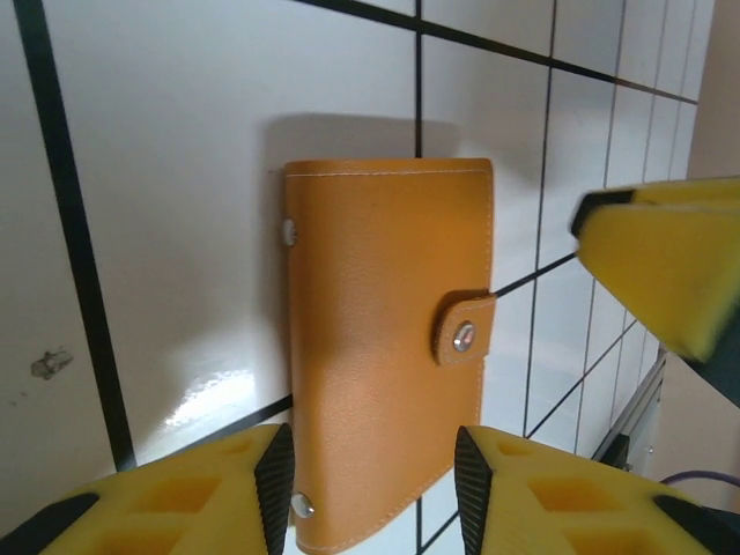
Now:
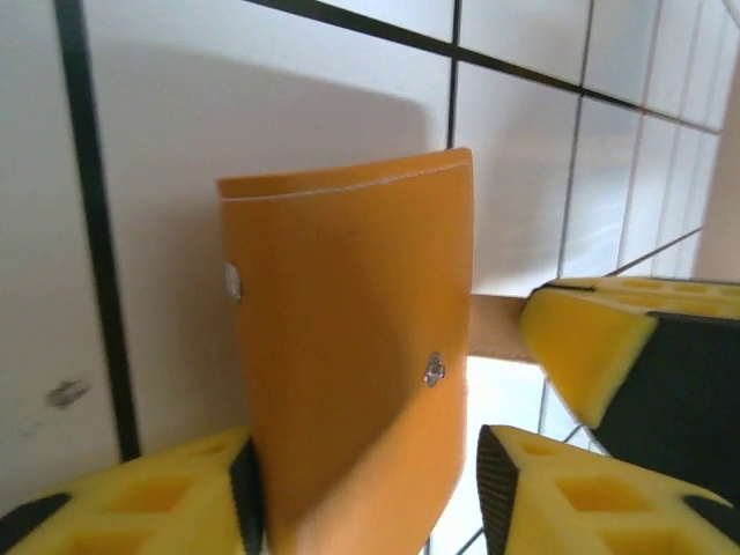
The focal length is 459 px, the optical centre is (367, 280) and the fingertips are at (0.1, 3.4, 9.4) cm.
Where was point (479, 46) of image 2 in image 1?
[443, 20]
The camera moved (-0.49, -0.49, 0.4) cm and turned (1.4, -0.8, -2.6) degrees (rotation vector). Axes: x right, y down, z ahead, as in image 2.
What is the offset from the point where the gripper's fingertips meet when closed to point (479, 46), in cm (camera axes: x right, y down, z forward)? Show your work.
In image 1: (443, 20)
Lens distortion: small
Corrected for the turn = (443, 20) rotated by (-1.4, 0.8, 2.6) degrees = (460, 38)
Parallax in x = 460 - 479 = -19 px
Pixels from centre = 460 - 367 = 93 px
Depth = (focal length * move right - pixels from centre * move ahead) / parallax = (459 * (-0.49) - 93 * 0.4) / (-19) = (-224.91 - 37.2) / (-19) = -262.11 / (-19) = 13.8 cm
Right of the camera = (x - centre x) * depth / focal length = (479 - 367) * 13.8 / 459 = 3.4 cm
Down from the camera = (y - centre y) * depth / focal length = (46 - 280) * 13.8 / 459 = -7.0 cm
Offset = (right, down, depth) - fingertips = (3.4, -7.0, 13.8) - (0.1, 3.4, 9.4) = (3.3, -10.4, 4.4) cm
Would closing now pinch that exact spot? no
